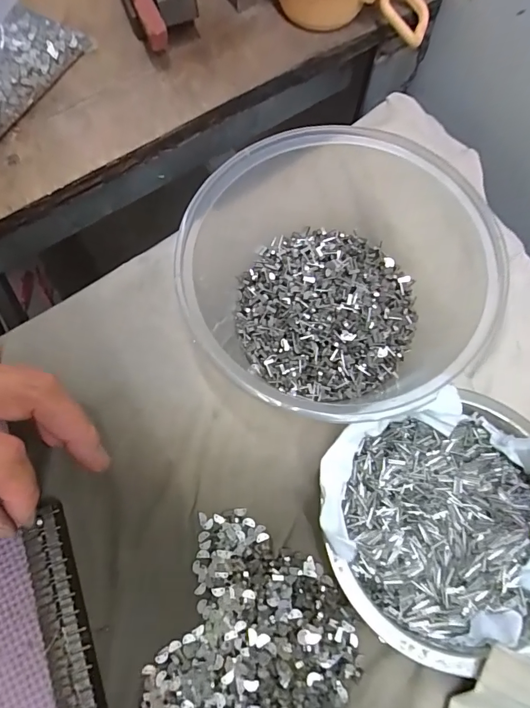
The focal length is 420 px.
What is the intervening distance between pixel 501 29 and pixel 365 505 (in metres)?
0.37

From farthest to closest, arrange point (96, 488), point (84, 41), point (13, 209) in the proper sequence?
1. point (84, 41)
2. point (13, 209)
3. point (96, 488)

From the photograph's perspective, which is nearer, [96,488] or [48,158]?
[96,488]

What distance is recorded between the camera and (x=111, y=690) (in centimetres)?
19.8

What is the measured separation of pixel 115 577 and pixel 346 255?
21.2 centimetres

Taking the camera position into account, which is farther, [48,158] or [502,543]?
[48,158]

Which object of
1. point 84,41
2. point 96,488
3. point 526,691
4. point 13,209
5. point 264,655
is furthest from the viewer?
point 84,41

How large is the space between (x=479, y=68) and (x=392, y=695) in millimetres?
455

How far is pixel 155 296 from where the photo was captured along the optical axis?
10.09 inches

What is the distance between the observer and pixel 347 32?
280mm

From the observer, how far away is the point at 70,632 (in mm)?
198

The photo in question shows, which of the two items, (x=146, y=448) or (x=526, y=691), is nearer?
(x=526, y=691)

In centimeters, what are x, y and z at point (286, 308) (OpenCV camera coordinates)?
(1.2, -2.5, 23.8)

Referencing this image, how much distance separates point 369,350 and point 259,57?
0.21 meters

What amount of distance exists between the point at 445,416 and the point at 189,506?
139 millimetres

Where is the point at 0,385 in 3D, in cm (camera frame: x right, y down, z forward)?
(-11.1, 1.3, 17.6)

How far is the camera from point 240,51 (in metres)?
0.28

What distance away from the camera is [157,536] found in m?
0.22

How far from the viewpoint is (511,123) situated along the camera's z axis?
0.43m

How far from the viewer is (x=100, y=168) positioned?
0.846 ft

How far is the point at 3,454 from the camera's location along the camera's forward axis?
0.17m

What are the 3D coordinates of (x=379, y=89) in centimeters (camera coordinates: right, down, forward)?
(9.1, -21.0, 33.4)

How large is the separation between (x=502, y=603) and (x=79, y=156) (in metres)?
0.33
